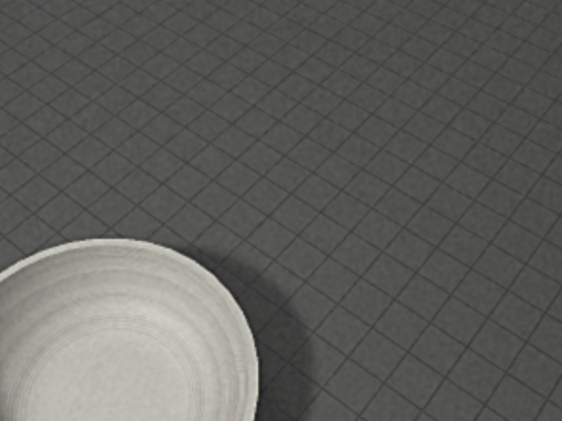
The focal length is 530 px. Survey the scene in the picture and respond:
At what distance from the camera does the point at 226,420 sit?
0.172 metres

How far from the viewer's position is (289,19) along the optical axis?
0.333m

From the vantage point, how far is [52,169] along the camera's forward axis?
257 mm

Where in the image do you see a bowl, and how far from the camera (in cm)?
[86, 399], 18.4 cm

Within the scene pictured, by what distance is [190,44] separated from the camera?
317mm

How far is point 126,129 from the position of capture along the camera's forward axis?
27.5 centimetres
